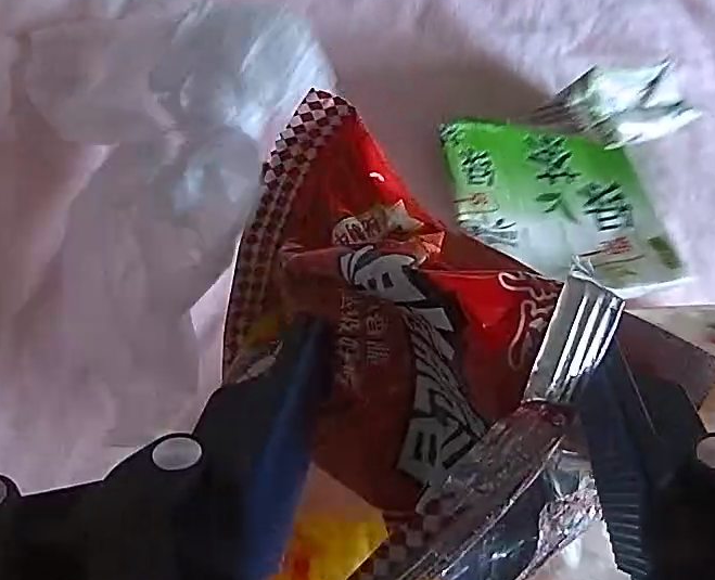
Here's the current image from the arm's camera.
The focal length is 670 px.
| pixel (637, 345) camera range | 12.7 centimetres |
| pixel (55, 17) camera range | 21.4 centimetres |
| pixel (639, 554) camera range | 7.4 centimetres |
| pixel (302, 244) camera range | 13.5 centimetres |
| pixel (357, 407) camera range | 12.0 centimetres |
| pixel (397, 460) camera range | 11.8 centimetres |
